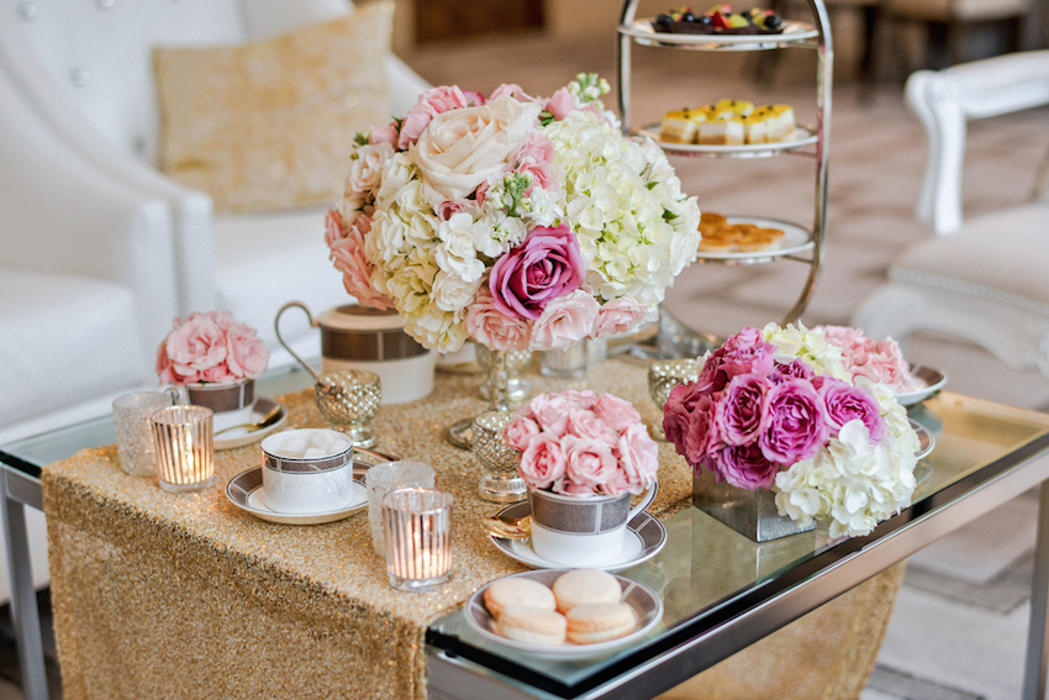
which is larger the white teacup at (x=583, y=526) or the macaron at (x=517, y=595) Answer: the white teacup
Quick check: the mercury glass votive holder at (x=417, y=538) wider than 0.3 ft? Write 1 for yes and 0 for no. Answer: 0
